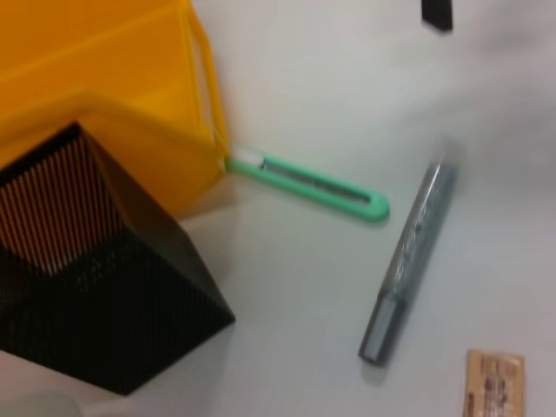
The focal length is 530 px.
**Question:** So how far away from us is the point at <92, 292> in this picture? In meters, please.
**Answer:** 0.21

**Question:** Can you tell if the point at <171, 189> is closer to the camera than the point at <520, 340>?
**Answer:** Nope.

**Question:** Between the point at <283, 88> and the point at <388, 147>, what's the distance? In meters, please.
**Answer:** 0.09

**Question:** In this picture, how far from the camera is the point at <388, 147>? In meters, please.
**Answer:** 0.31

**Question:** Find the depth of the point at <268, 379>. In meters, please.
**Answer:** 0.26

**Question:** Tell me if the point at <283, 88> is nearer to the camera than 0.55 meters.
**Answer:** Yep.

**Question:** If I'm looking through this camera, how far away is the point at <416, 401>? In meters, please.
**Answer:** 0.23

